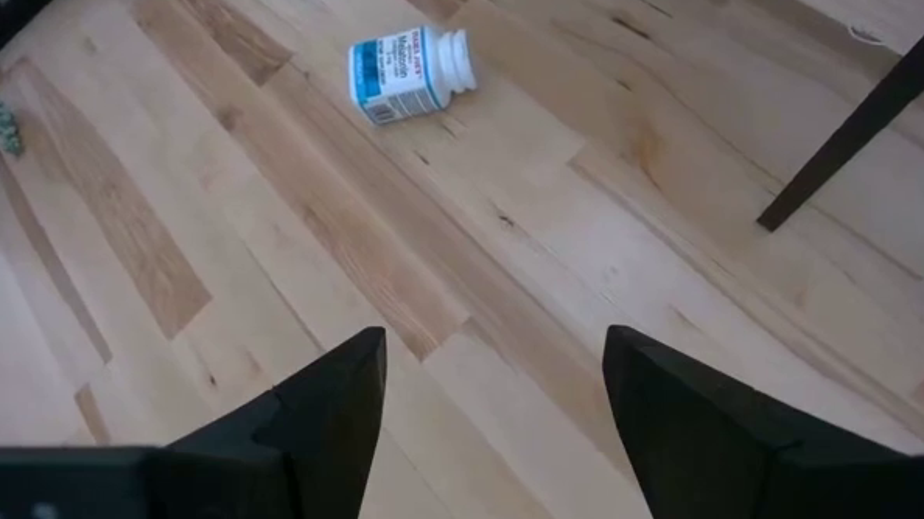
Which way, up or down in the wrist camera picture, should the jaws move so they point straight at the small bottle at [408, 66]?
up
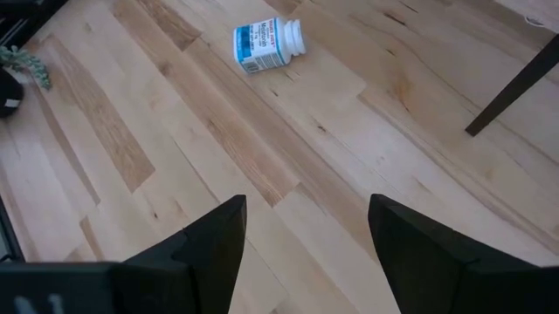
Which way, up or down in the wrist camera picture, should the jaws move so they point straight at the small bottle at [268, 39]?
up
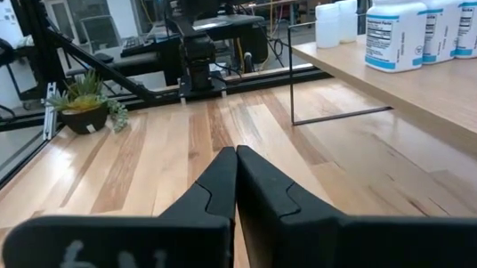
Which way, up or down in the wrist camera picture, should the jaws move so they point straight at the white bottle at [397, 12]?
up
